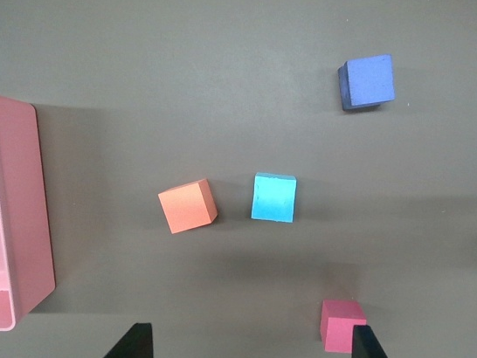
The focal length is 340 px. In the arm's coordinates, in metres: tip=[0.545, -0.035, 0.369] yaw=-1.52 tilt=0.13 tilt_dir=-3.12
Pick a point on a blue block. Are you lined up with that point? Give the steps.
Blue block: pixel (275, 189)
Spot straight below the gripper: (268, 200)
Error right in the image ≈ 0.011 m
Error up in the image ≈ 0.014 m
Image right, in the arm's axes = (cos(yaw), sin(yaw)) = (cos(-1.52), sin(-1.52)) = (0.051, -0.999)
Image up, in the arm's axes = (-sin(yaw), cos(yaw)) = (0.999, 0.051)
Move = error right × image right + error up × image up = 0.011 × (0.051, -0.999) + 0.014 × (0.999, 0.051) = (0.015, -0.010) m
New position = tip + move = (0.545, -0.035) + (0.015, -0.010) = (0.560, -0.045) m
Distance to move = √(0.015² + (-0.010)²) = 0.018 m
Lined up (within 0.02 m)? 0.018 < 0.02, so yes
